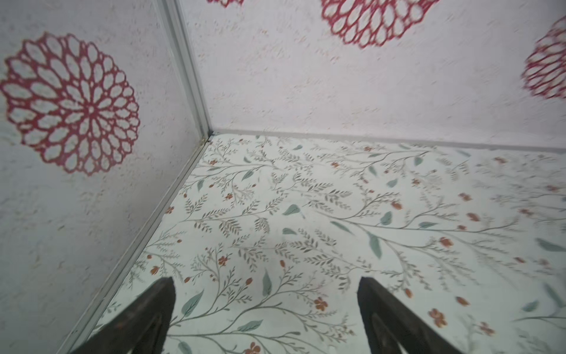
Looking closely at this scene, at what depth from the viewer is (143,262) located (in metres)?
0.289

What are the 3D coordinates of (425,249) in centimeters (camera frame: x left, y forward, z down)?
(-22.3, 27.5, 9.7)

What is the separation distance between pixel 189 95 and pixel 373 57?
0.419 metres

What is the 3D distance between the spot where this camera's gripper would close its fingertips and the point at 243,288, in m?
0.186

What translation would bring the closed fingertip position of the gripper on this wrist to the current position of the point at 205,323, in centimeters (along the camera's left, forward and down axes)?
(6.9, 13.8, 11.2)

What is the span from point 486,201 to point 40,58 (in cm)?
64.4

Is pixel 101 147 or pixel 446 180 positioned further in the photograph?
pixel 446 180

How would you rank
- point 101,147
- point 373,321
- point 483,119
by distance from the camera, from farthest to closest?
point 483,119
point 101,147
point 373,321

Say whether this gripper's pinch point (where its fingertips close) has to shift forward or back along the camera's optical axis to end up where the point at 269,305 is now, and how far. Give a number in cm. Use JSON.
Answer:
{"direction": "forward", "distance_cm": 14.7}

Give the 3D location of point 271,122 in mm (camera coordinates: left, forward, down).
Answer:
(-13, 530, -131)

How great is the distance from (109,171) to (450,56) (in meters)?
0.636

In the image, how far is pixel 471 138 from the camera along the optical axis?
451mm

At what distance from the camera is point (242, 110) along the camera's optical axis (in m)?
0.524

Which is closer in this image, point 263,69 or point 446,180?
point 446,180

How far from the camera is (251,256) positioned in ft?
0.935

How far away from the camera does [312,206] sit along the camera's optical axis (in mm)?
340

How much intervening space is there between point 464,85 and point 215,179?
0.534 meters

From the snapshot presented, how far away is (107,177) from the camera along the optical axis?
315 mm

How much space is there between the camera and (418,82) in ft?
1.342

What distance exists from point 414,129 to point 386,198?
0.239 metres

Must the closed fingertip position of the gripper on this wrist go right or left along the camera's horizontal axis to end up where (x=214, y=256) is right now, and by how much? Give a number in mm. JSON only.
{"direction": "left", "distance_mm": 75}

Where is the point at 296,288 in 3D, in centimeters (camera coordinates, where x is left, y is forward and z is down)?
(-3.9, 25.2, 13.5)

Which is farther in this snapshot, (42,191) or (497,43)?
(497,43)

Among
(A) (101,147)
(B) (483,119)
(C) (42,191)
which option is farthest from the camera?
(B) (483,119)

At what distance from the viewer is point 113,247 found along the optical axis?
331 millimetres

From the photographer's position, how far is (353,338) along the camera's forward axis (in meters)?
0.214

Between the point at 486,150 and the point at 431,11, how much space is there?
0.281 meters
